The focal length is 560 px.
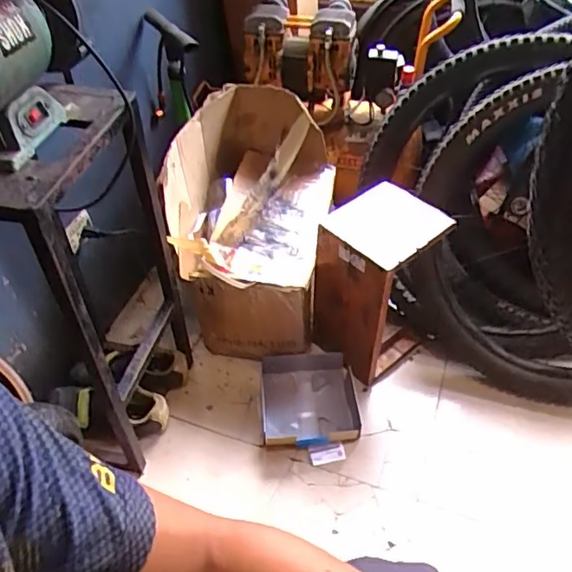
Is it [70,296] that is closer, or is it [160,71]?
[70,296]

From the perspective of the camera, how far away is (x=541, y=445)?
1.215 meters

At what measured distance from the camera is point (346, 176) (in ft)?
4.826

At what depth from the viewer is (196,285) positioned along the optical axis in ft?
3.956

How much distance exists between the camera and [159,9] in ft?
4.128

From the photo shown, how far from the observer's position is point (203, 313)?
1296 mm

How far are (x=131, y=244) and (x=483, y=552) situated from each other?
3.269 ft

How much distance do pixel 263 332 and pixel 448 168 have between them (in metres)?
0.545

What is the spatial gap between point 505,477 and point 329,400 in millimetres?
404

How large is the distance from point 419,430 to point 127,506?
1034 mm

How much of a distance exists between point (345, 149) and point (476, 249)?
1.402 feet

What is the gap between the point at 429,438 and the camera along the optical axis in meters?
1.247

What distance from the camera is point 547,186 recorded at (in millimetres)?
372

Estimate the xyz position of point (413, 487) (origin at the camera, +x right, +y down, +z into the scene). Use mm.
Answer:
(268, 422, 1169)

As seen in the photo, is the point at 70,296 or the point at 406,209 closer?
the point at 70,296

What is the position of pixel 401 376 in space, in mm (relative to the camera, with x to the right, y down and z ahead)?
(274, 215, 1323)

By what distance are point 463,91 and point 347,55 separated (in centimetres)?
29.7

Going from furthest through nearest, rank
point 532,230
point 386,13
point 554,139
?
point 386,13
point 532,230
point 554,139

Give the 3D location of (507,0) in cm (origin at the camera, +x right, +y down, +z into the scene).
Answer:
(52.5, -67.8, 132.3)

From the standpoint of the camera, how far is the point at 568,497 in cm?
113.2

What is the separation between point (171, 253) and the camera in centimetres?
116.1

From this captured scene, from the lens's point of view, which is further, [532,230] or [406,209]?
[406,209]

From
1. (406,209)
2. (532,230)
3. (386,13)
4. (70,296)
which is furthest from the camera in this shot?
(386,13)
